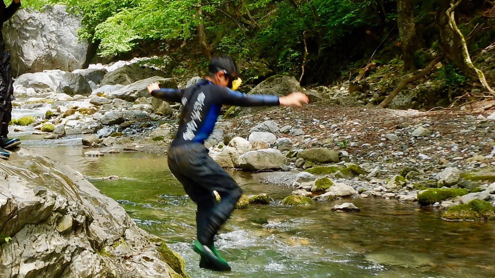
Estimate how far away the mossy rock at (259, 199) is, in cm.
860.2
